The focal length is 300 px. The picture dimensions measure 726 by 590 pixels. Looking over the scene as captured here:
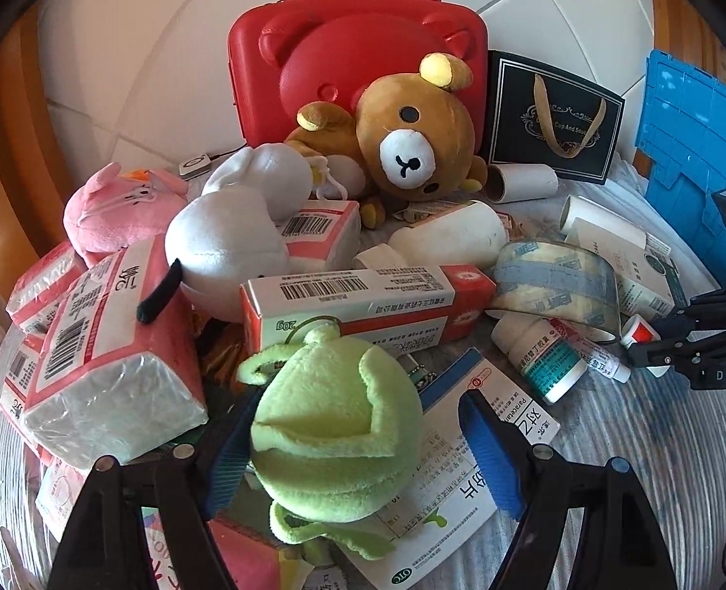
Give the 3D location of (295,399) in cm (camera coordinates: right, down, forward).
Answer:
(-2.0, 3.0, 8.1)

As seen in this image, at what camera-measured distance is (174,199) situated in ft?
0.59

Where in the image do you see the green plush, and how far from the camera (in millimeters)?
(332, 421), 79 millimeters

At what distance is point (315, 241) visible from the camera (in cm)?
17.3

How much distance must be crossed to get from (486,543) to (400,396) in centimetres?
10.2

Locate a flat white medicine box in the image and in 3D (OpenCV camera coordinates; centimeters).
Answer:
(459, 469), at (4.4, 7.8, 11.4)

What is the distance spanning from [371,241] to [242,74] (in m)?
0.22

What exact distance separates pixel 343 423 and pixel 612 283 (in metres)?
0.18

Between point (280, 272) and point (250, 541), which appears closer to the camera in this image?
point (250, 541)

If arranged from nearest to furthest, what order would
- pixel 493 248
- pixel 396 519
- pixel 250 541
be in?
pixel 250 541 → pixel 396 519 → pixel 493 248

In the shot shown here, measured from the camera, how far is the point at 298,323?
0.10m

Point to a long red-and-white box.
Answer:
(363, 298)

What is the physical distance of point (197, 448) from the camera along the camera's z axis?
0.07 m

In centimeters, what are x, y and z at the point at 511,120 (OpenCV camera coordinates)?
(19.6, -23.5, 31.4)

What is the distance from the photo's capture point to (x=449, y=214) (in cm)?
19.1

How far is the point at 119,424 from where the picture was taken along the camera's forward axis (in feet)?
0.27

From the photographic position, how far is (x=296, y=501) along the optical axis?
0.238ft

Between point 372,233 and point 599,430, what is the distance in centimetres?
23.6

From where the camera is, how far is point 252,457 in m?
0.08

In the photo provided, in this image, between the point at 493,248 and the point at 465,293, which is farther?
the point at 493,248
